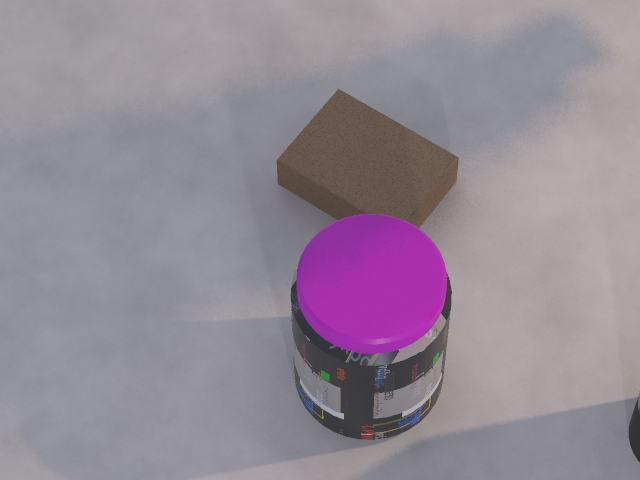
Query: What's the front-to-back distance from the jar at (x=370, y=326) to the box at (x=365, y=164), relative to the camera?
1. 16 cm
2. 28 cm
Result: 1. 16 cm
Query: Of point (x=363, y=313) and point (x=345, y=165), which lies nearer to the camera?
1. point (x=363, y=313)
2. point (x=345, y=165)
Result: 1. point (x=363, y=313)
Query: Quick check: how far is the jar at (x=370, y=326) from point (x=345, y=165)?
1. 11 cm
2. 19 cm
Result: 2. 19 cm
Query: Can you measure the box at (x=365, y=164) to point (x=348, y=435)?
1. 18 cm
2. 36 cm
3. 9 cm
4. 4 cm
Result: 1. 18 cm
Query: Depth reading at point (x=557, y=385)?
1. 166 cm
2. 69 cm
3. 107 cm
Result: 3. 107 cm
